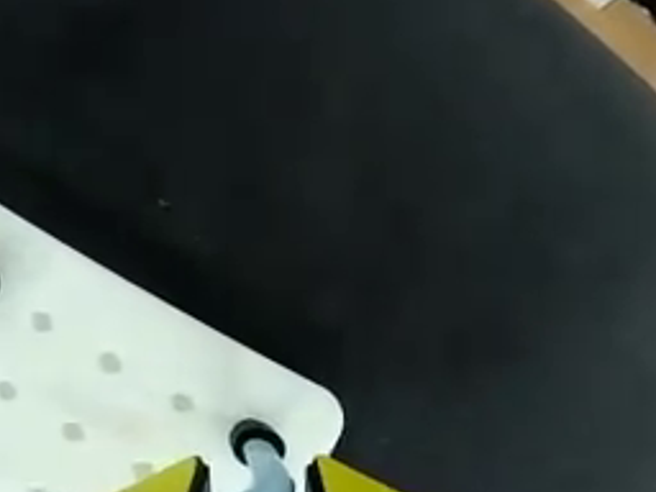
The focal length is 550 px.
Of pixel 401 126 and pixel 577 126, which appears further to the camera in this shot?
pixel 577 126

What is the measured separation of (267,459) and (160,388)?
0.116 ft

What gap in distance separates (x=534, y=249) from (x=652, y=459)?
0.10 m

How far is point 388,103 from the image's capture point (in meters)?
0.16

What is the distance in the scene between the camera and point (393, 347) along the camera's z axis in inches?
5.79

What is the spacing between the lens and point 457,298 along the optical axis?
0.15 meters

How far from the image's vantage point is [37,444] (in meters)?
0.11

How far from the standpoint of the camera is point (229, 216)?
0.463 feet

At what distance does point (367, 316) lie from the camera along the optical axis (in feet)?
0.48

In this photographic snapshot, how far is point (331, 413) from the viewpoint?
0.13m

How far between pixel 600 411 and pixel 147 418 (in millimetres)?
146

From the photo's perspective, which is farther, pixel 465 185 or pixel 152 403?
pixel 465 185

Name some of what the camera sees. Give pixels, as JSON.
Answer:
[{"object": "small dark peg", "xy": [257, 436]}]

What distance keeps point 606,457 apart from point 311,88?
0.517 ft

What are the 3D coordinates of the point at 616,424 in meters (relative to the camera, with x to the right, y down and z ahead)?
(0.103, 0.061, 0.165)

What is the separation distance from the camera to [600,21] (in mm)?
1268

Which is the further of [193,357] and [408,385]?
[408,385]

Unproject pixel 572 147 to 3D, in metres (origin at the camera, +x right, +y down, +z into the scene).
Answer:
(0.088, -0.036, 0.179)
